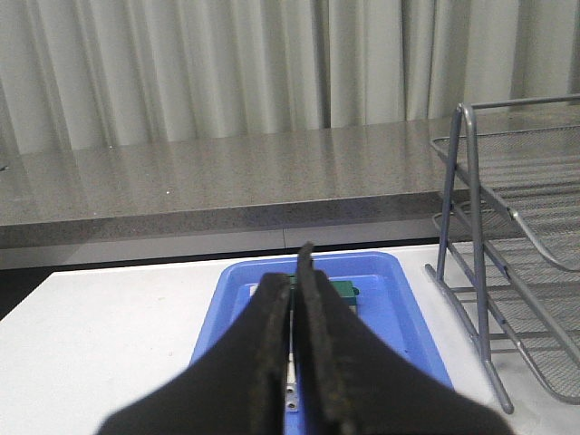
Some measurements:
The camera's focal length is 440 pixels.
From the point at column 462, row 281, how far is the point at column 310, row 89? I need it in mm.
Straight line: 735 mm.
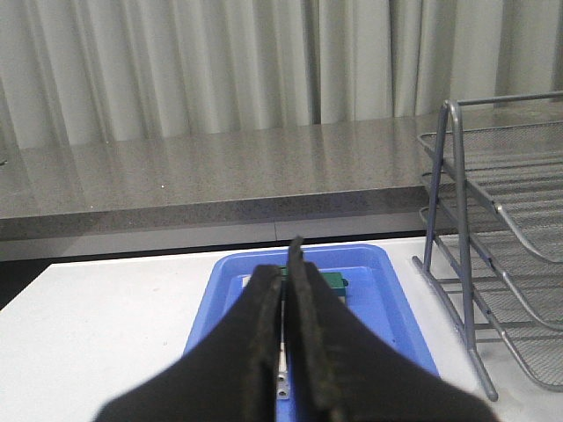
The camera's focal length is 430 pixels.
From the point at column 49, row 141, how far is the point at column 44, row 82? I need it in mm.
Straight line: 181 mm.
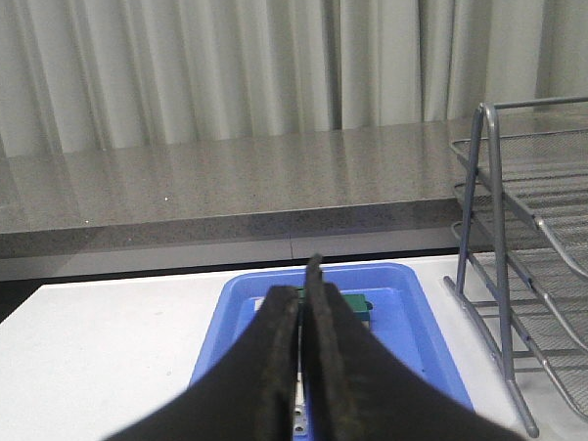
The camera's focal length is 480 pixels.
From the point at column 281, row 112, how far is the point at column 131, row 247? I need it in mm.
Straight line: 593 mm.
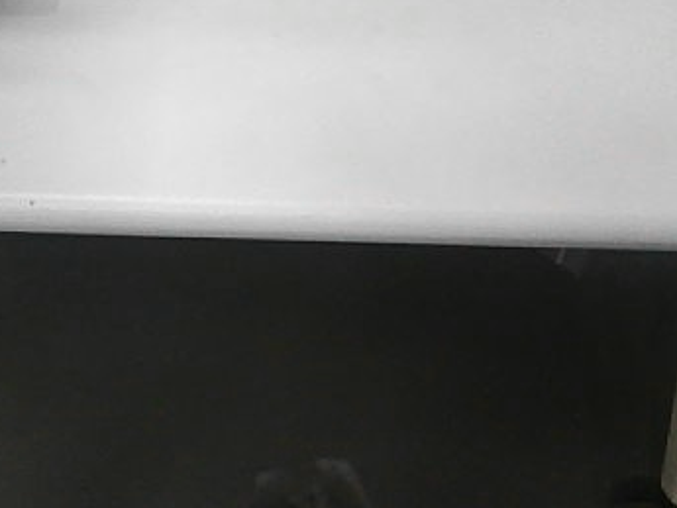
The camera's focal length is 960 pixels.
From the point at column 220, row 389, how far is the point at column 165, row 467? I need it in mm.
Straight line: 112 mm.
